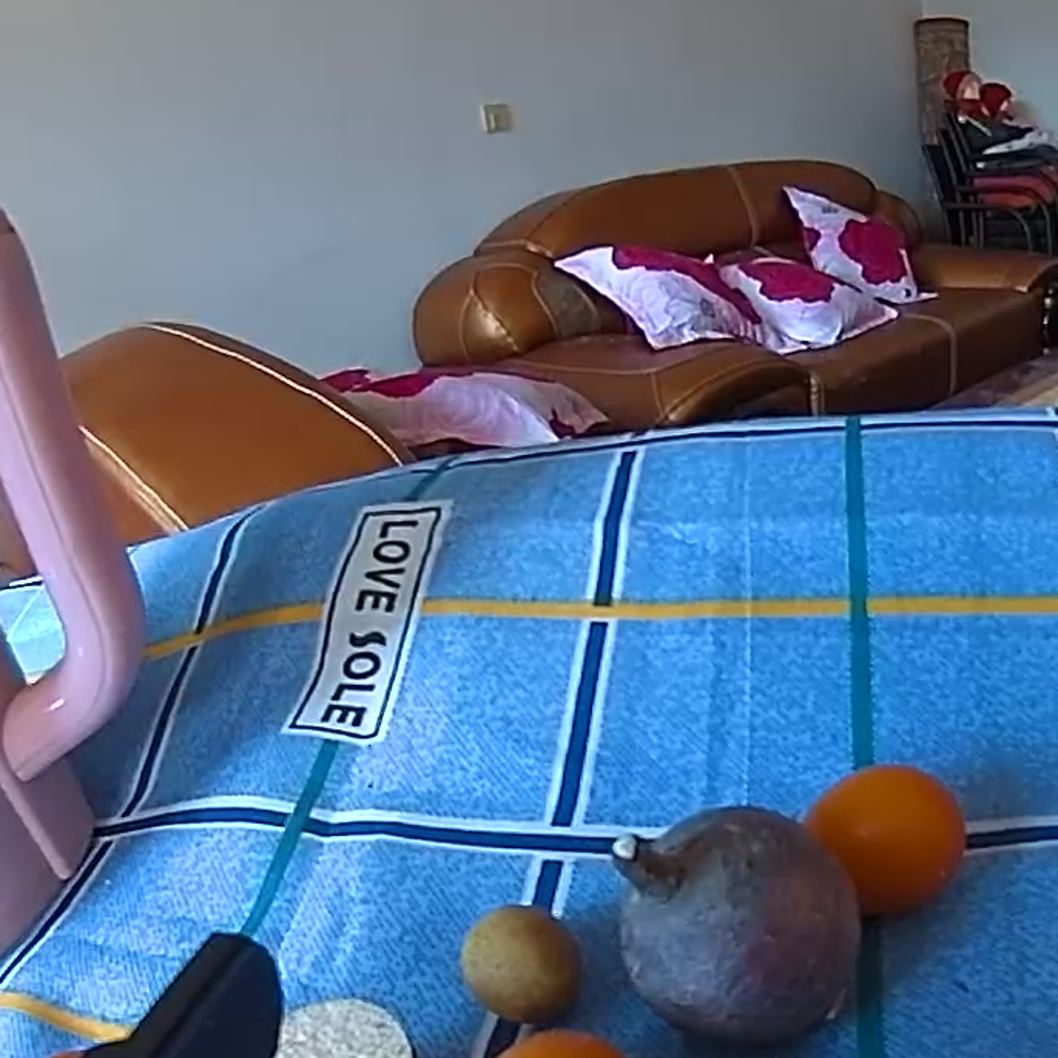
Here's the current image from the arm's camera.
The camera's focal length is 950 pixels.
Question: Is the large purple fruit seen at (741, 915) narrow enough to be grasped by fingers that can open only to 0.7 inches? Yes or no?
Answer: no

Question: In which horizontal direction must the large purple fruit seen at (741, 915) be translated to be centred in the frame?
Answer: left

